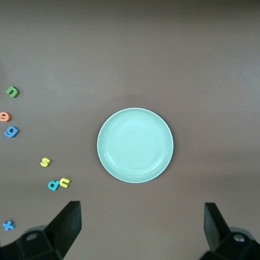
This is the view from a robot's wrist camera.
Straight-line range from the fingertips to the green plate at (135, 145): 407 mm.
